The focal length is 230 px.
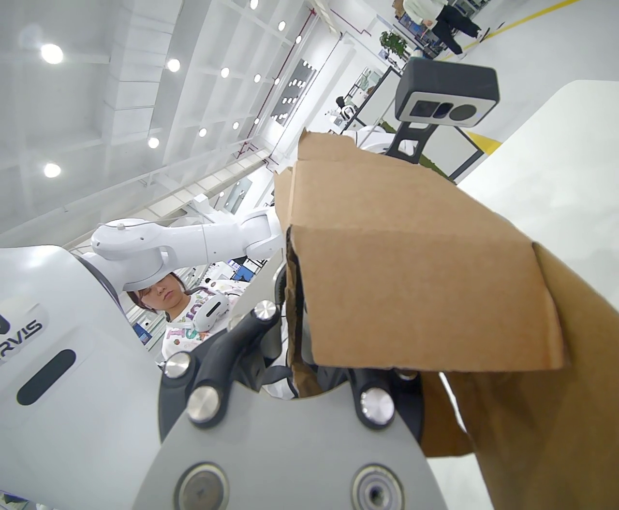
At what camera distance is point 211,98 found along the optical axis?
15.662ft

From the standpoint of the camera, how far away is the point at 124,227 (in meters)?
0.422

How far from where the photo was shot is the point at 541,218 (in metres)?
0.275

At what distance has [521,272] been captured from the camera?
0.068 m

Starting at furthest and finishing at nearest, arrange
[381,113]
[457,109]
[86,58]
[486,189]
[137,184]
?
1. [137,184]
2. [86,58]
3. [381,113]
4. [486,189]
5. [457,109]

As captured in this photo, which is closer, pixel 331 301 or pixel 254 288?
pixel 331 301

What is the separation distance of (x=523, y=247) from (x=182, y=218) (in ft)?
20.055

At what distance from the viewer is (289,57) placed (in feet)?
19.011

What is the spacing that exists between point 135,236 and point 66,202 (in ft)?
16.251

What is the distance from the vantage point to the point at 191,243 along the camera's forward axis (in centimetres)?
47.8

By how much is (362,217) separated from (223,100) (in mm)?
6290

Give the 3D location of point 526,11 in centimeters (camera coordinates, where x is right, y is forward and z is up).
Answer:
(167.9, 147.0, 173.8)

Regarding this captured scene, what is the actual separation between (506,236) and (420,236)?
0.030 metres

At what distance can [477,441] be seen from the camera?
0.232 feet

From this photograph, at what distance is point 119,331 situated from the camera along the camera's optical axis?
12.72 inches

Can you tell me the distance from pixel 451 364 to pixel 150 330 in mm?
5250

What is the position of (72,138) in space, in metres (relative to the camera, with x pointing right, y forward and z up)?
(-3.742, 3.364, 1.627)

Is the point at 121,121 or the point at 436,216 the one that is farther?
the point at 121,121

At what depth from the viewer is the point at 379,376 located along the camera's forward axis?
62mm

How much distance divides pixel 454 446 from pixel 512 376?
0.032m

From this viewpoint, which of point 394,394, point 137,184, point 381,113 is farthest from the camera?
point 137,184

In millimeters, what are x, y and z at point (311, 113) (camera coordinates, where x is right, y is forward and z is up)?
(114, 5568, 3111)
